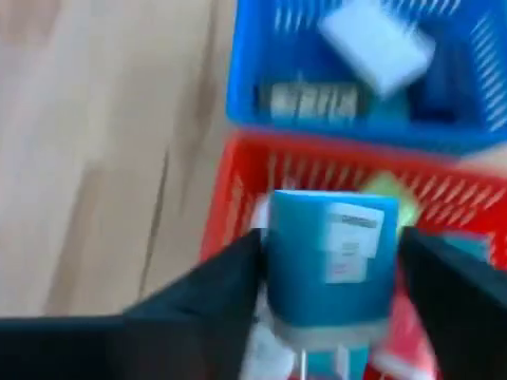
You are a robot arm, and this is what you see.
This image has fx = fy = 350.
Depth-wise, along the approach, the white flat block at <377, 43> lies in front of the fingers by 10.5 cm.
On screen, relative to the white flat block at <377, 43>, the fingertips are lower.
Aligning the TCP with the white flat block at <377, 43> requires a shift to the right.
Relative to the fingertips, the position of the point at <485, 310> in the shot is lower.
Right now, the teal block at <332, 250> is 2.4 cm from the gripper tips.
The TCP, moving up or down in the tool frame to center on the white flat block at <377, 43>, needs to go 6.3 cm up.
